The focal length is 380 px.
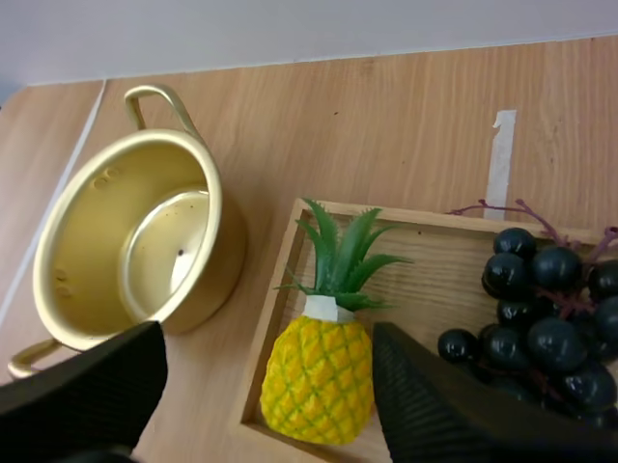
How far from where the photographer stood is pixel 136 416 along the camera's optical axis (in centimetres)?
9.4

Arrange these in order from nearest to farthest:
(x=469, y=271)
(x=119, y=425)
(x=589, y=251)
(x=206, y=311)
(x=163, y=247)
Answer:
1. (x=119, y=425)
2. (x=589, y=251)
3. (x=469, y=271)
4. (x=206, y=311)
5. (x=163, y=247)

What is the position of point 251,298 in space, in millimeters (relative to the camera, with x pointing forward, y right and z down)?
(297, -47, 50)

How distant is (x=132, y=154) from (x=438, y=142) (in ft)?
0.795

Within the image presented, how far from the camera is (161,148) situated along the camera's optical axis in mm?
297

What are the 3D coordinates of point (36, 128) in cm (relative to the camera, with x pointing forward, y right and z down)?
(56.5, -42.0, -16.3)

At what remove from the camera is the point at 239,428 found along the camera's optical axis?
9.69 inches

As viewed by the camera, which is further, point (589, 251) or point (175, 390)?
point (175, 390)

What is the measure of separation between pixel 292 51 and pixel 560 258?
0.277m

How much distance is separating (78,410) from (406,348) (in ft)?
0.236

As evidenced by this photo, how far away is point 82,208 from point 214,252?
0.486ft

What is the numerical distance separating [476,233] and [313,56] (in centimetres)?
21.9

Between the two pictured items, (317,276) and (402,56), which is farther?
(402,56)

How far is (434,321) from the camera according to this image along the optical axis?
0.741 feet

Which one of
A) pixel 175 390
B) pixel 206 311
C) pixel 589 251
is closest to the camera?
pixel 589 251

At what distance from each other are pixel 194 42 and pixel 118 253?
211mm

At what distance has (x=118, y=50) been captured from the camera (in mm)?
398

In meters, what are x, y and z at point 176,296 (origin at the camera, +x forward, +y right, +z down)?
(0.236, -0.085, 0.039)

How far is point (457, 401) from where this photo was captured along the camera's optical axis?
0.216ft

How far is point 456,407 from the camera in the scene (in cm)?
6.4

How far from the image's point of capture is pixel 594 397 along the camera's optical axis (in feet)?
0.490

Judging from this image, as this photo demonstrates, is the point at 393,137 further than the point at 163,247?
No

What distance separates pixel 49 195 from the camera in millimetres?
482
